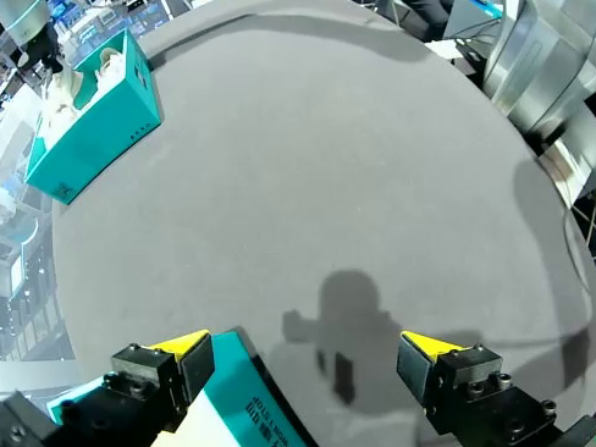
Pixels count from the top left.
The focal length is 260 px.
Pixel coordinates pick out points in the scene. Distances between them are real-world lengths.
Input: Could you work out the distance between pixel <128, 155> and pixel <208, 72>?
Output: Somewhere around 9.5 in.
Input: Could you work out the distance between pixel <528, 137> and pixel <387, 119>?
Output: Somewhere around 26.2 in.
Input: Could you work out the distance between pixel <120, 291> and pixel <114, 246>?
Output: Somewhere around 3.2 in.
Input: How far does pixel <128, 155> lie from the point of view of this shot?
Output: I'd say 16.7 in.
Input: What's the camera's distance to pixel <114, 246>?
Output: Estimated at 14.3 in.
Input: How far is pixel <120, 291> from me, looking through this camera?
Output: About 13.3 in from the camera.
